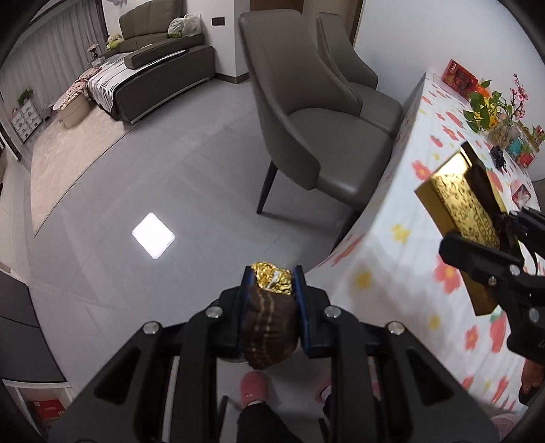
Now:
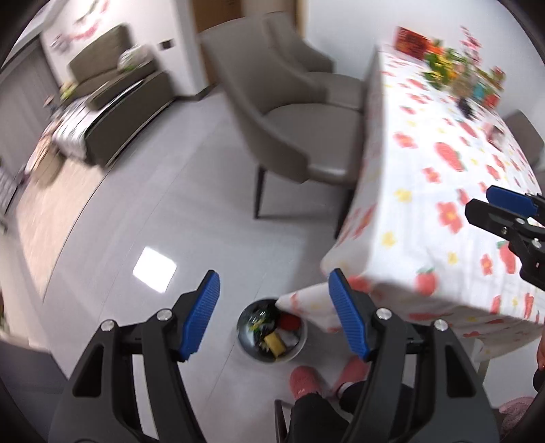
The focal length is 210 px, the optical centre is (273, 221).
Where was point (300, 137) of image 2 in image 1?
[321, 143]
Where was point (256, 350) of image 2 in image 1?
hidden
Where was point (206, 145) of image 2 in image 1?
[232, 128]
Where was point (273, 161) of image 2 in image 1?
[285, 161]
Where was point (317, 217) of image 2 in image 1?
[320, 228]
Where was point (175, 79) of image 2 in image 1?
[219, 57]
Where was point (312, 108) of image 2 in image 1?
[343, 117]
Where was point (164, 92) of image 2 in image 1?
[206, 66]
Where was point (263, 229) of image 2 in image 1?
[262, 225]
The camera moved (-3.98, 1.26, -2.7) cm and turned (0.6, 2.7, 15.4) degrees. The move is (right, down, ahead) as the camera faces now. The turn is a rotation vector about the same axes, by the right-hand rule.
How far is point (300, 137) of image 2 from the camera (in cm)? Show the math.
Match in image 1: (321, 143)
Lens distortion: small
Corrected for the turn = (321, 143) rotated by (-0.6, -2.7, -15.4) degrees = (289, 138)
Disparity in x = 289 - 300 = -11 px
Pixels from centre = 289 - 273 = 16 px
Depth = (focal length · move right - pixels from centre · move ahead) / disparity = (210 · (-3.98) - 16 · (-2.7)) / (-11) = (-835.8 - (-43.2)) / (-11) = -792.6 / (-11) = 72.1 cm
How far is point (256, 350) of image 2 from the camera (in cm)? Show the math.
Match in image 1: hidden, so can't triangulate
Depth by eye ≈ 69.4 cm
